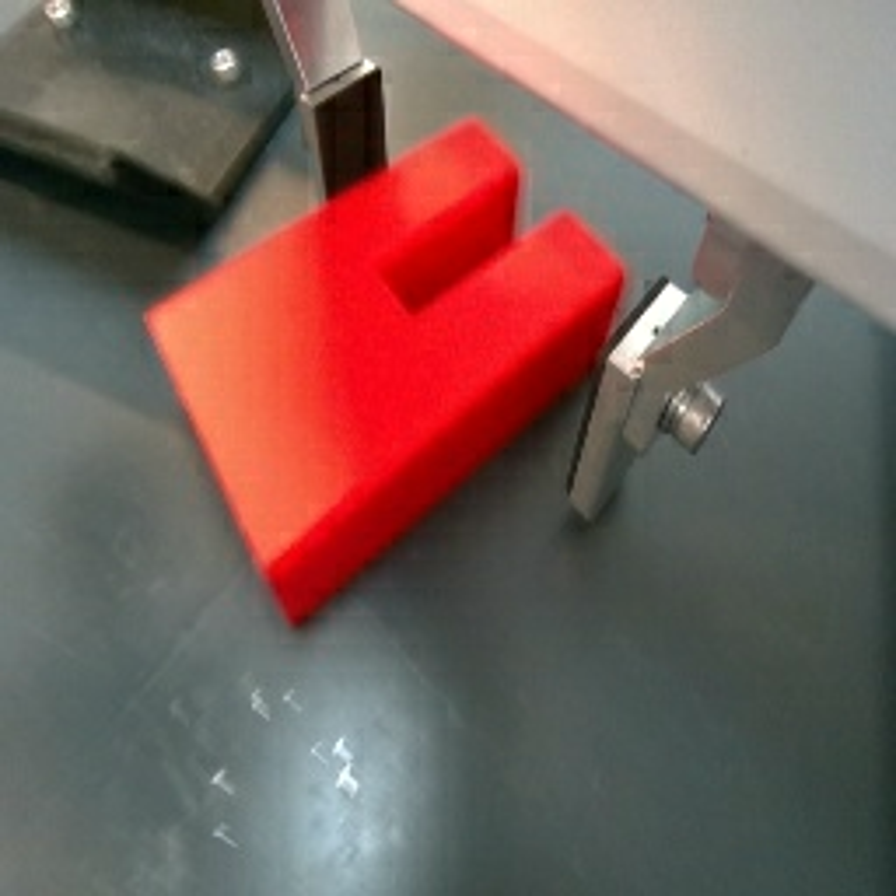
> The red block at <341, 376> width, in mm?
75 mm
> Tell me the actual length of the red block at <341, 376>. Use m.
0.113 m
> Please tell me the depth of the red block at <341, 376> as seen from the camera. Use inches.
5.4 in
